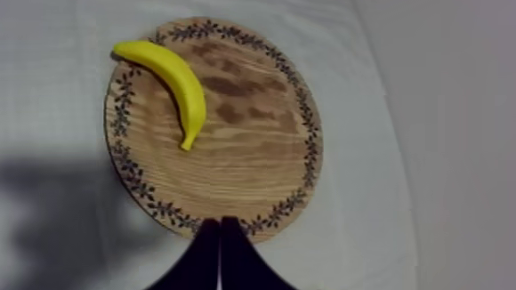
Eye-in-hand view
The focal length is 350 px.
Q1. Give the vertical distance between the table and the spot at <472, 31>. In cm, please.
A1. approximately 20.7 centimeters

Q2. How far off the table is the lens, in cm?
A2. approximately 37.5 centimeters

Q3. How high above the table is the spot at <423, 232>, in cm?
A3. approximately 1.7 centimeters

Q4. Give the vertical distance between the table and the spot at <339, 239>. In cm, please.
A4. approximately 0.0 centimeters

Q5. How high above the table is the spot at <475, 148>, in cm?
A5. approximately 14.6 centimeters

